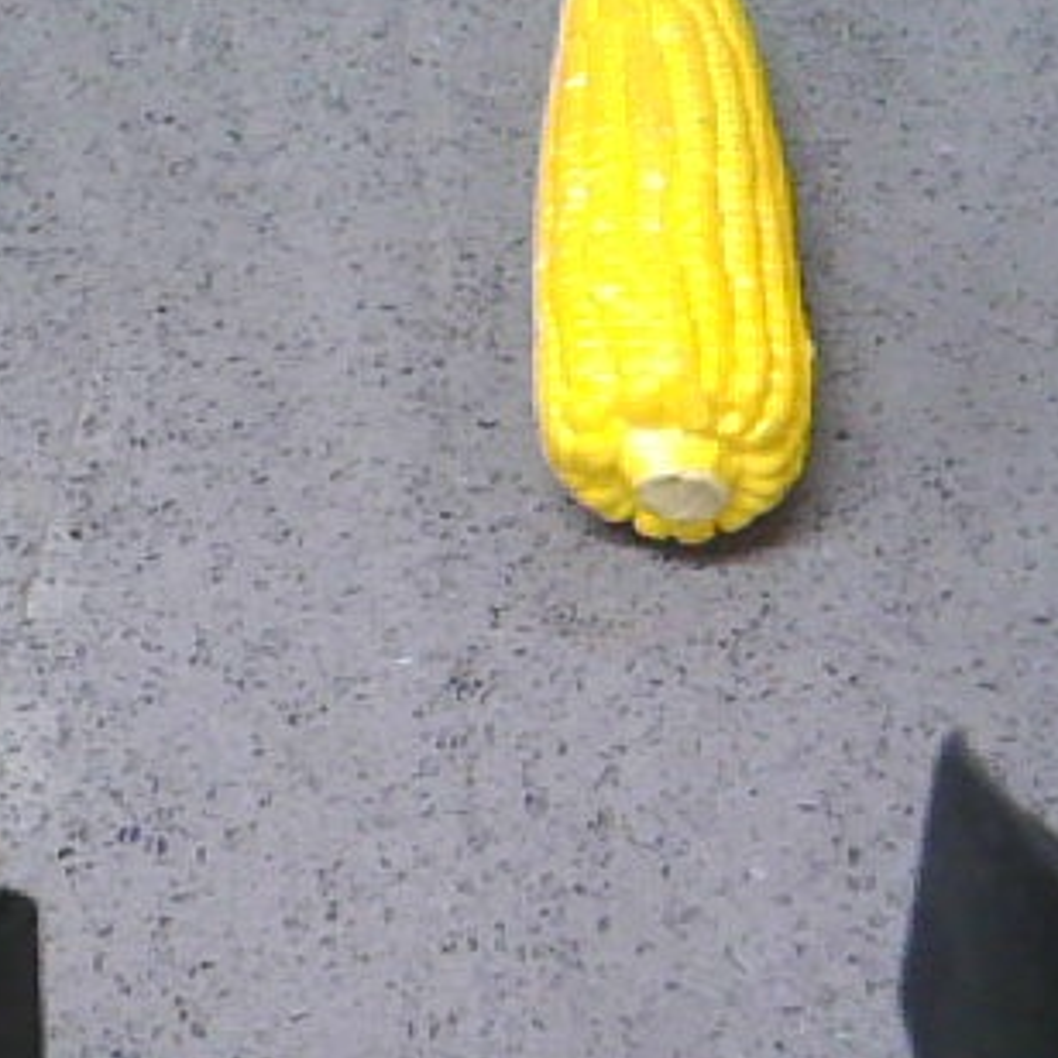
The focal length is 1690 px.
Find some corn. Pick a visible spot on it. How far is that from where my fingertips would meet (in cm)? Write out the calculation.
Where the fingertips would meet: at (472, 935), depth ≈ 11.7 cm
Corn: at (664, 279), depth ≈ 30.0 cm
Forward = object depth − fingertip depth = 30.0 − 11.7 = 18.3 cm
Right of the fingertips ≈ 3.9 cm
Down from the fingertips ≈ -6.6 cm
Distance = √(forward² + right² + down²) = √(18.3² + 3.9² + (-6.6)²) = 19.8 cm
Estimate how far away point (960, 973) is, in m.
0.10
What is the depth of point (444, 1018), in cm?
26.7
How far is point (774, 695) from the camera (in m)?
0.30
